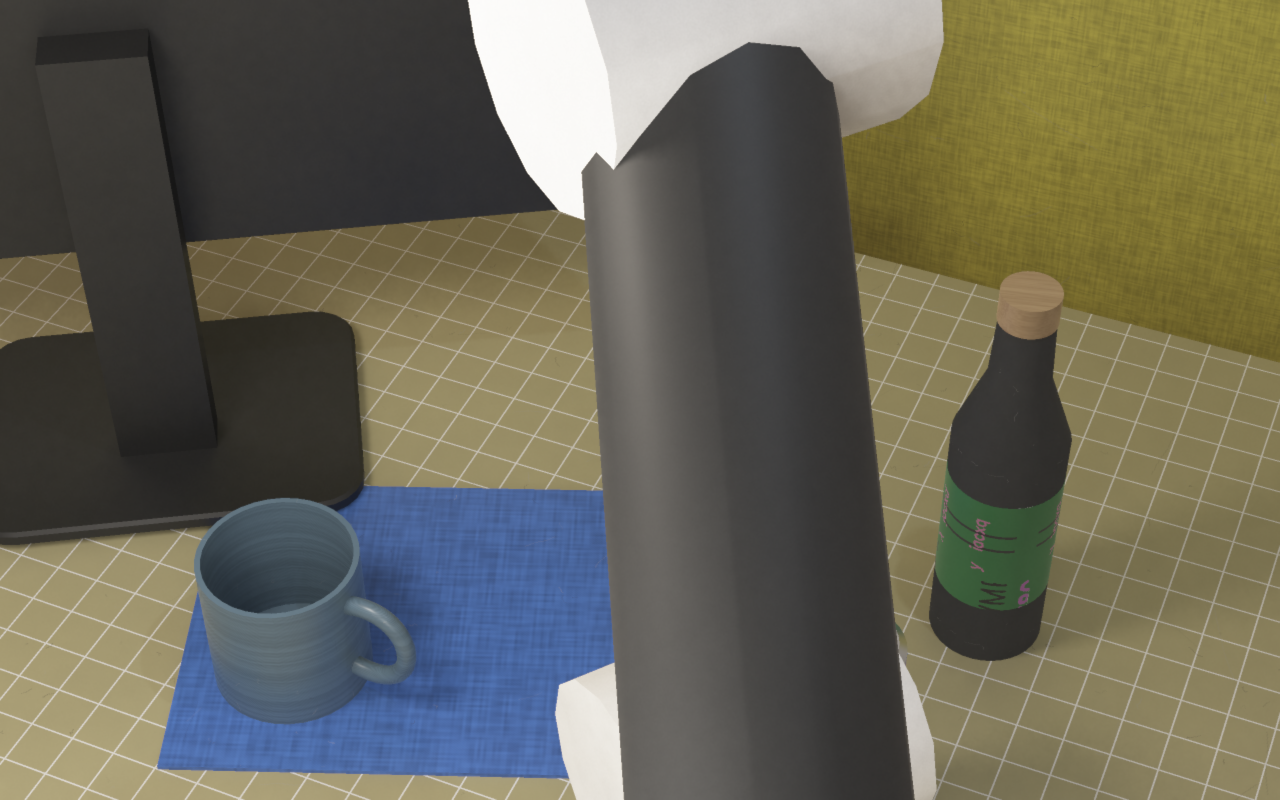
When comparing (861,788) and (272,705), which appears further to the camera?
(272,705)

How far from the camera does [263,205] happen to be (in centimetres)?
125.3

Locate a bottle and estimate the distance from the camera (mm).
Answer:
[1004,484], 1139 mm

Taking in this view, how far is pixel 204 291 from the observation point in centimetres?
145.4

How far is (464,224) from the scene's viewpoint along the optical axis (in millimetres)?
1502

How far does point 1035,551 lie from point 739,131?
532mm

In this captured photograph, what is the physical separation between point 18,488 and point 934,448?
0.525 m

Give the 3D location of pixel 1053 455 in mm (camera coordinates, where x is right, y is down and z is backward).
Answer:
(203, 27, -1136)

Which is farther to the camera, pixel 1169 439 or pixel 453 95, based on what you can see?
pixel 1169 439

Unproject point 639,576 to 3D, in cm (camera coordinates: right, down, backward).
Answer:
(0.0, 5.1, -66.8)

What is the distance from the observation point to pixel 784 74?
2.333 feet

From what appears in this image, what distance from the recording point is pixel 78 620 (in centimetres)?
125.2

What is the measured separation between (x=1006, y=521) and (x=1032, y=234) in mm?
418

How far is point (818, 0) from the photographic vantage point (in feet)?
2.345

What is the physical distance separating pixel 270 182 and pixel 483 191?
11.5 centimetres

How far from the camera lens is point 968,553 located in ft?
3.872

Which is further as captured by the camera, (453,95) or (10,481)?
(10,481)

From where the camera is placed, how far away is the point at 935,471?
1.333 metres
